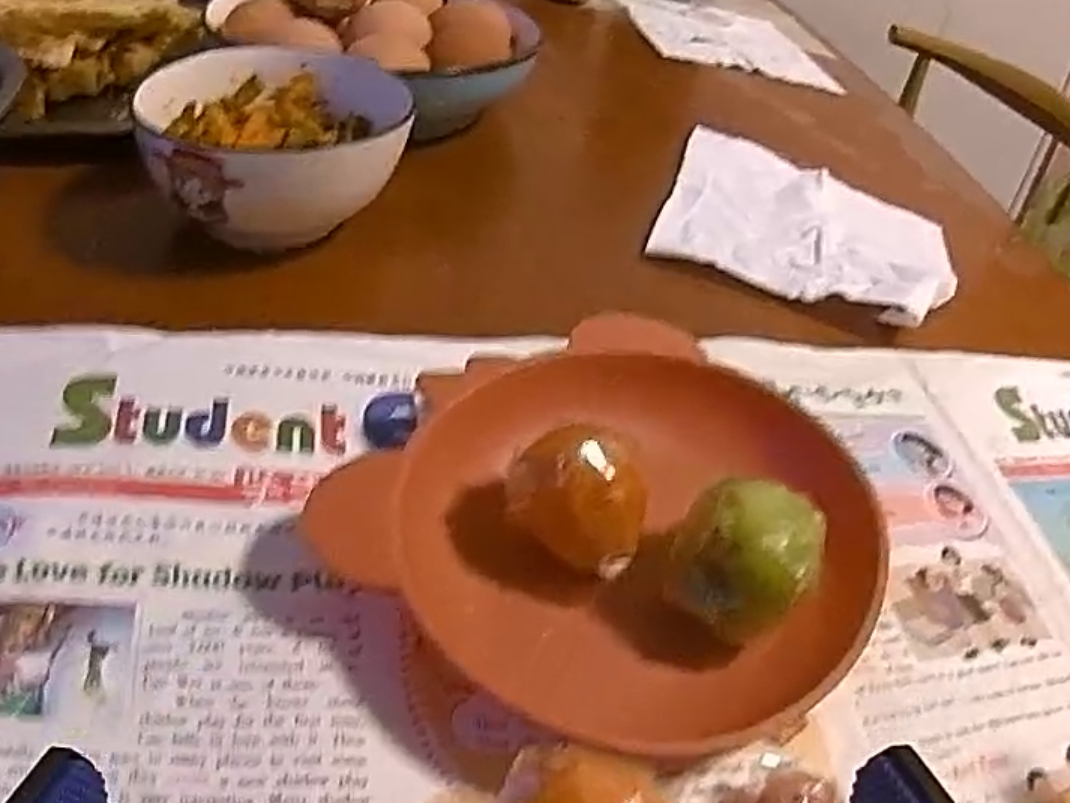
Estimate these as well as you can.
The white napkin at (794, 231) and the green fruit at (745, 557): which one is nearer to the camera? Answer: green fruit
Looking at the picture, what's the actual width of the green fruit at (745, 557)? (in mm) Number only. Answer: 38
